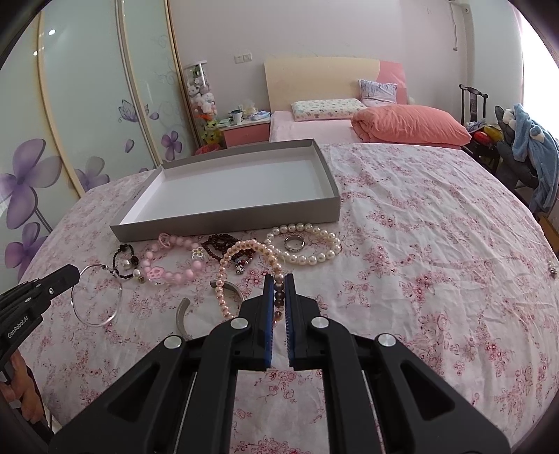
The distance from the surface at x=284, y=124 to the surface at x=260, y=342 is 177 cm.
The distance from the surface at x=113, y=185 to the surface at x=348, y=155 is 63 cm.
The distance from the surface at x=369, y=131 to the surface at x=277, y=135 is 65 cm.
The nearer to the camera, of the surface at x=113, y=185 and the surface at x=284, y=124, is the surface at x=113, y=185.
